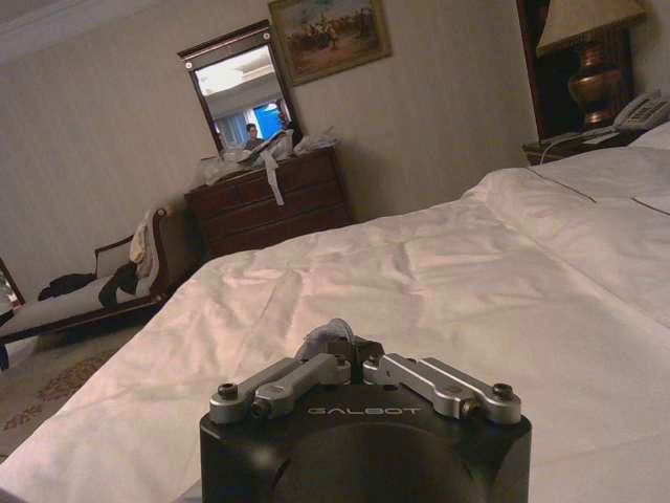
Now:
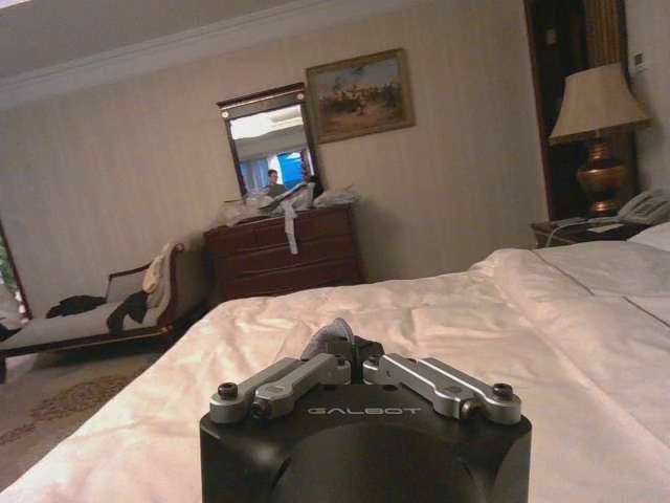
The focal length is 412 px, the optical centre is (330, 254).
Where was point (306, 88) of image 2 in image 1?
[271, 26]
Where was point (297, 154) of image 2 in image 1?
[274, 105]
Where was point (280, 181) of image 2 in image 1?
[259, 135]
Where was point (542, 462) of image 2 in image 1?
[560, 382]
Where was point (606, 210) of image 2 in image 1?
[600, 120]
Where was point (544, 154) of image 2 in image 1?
[531, 68]
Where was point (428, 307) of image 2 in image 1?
[421, 239]
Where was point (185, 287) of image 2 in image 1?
[174, 253]
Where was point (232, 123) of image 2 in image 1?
[198, 74]
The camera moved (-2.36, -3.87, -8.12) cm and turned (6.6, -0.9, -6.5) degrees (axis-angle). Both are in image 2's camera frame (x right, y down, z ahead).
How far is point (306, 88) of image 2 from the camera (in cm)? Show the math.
In image 1: (271, 26)
Lens distortion: small
With the camera's turn undone = (271, 26) rotated by (-6.6, 0.9, 6.5) degrees = (303, 80)
Disparity in y = 80 - 88 = -8 px, too small to triangulate
Estimated depth: about 342.4 cm
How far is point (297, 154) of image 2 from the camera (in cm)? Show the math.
In image 1: (274, 105)
Lens distortion: small
With the camera's turn undone = (274, 105) rotated by (-6.6, 0.9, 6.5) degrees = (296, 152)
Disparity in y = 152 - 154 = -2 px, too small to triangulate
Estimated depth: about 350.4 cm
